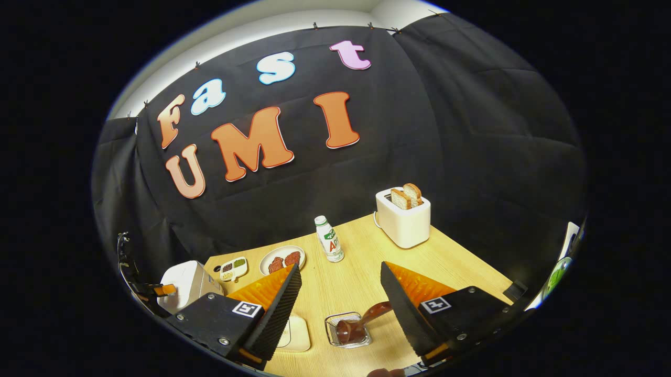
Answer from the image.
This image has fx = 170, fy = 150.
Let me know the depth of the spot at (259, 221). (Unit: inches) Around 31.3 inches.
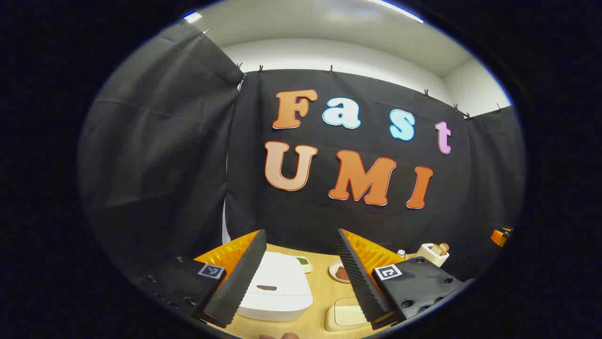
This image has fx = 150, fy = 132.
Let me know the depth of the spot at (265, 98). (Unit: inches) Around 33.4 inches.
